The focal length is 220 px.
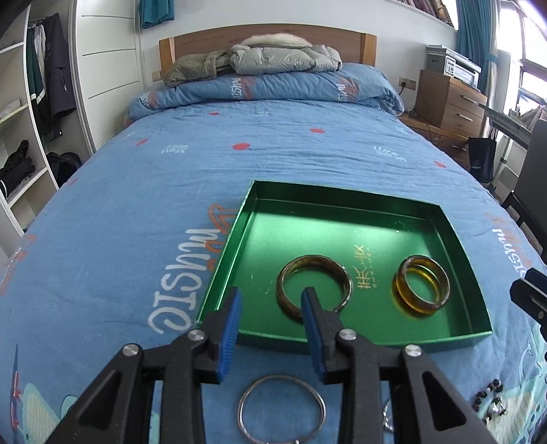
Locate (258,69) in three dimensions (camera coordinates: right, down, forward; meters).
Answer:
(-0.073, -0.775, 0.940)

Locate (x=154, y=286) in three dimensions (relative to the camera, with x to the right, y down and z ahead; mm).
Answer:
(-135, 72, 220)

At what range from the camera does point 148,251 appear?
261 mm

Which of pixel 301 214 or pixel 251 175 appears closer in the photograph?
pixel 301 214

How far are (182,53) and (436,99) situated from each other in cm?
190.4

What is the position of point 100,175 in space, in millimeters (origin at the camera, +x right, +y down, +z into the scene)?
(-473, -136, 471)

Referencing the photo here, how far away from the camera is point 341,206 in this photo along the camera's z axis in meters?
0.323

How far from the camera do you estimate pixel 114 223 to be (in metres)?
0.309

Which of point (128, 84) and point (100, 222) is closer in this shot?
point (100, 222)

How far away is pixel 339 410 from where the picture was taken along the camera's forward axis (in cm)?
12.9

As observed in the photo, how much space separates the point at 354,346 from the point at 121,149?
0.820m

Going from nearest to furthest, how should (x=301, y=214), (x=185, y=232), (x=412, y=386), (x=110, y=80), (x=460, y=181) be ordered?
(x=412, y=386), (x=185, y=232), (x=301, y=214), (x=460, y=181), (x=110, y=80)

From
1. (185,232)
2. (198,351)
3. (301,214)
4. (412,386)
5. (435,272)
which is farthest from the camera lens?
(301,214)

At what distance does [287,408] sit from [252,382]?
0.124ft

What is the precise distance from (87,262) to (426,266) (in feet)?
1.545

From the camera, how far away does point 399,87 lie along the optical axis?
1.371 meters

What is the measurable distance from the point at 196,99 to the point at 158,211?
962mm

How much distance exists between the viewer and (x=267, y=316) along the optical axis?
0.199 metres

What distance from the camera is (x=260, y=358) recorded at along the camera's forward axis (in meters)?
0.169

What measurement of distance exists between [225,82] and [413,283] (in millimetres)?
1167

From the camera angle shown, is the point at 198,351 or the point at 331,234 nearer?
the point at 198,351

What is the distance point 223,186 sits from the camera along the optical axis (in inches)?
14.65

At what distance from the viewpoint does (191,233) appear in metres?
0.285
